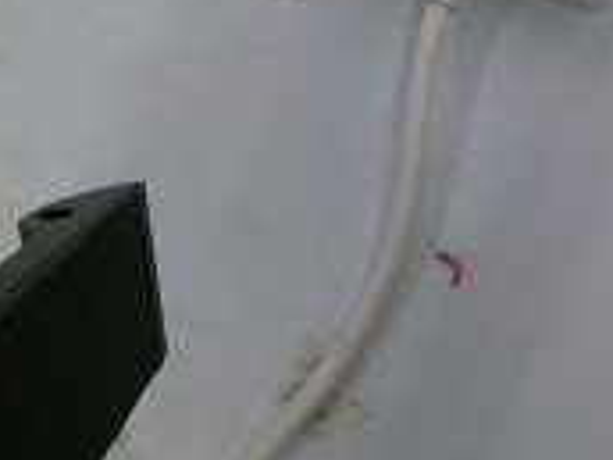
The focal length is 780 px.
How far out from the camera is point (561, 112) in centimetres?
21.0

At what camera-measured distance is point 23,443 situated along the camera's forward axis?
0.079 metres

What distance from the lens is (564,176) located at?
210 mm

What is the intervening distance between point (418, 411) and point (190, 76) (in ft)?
0.383

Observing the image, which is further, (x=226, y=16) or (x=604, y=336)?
(x=226, y=16)

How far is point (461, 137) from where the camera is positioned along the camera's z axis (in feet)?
0.709

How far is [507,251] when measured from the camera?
0.214 metres

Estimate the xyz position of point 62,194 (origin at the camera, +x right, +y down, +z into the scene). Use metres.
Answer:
(-0.070, -0.011, 0.241)

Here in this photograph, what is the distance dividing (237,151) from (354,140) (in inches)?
1.35

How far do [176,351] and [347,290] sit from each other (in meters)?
0.053

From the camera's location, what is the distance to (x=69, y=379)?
8.7 centimetres

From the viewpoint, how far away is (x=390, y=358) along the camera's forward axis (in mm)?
220

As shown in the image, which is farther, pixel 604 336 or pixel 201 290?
pixel 201 290

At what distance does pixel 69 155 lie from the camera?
240 mm

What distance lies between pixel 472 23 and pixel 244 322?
10.8cm

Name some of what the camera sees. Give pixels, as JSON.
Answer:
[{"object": "cable", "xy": [393, 262]}]

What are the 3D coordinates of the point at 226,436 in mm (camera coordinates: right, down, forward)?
(-22, 59, 230)
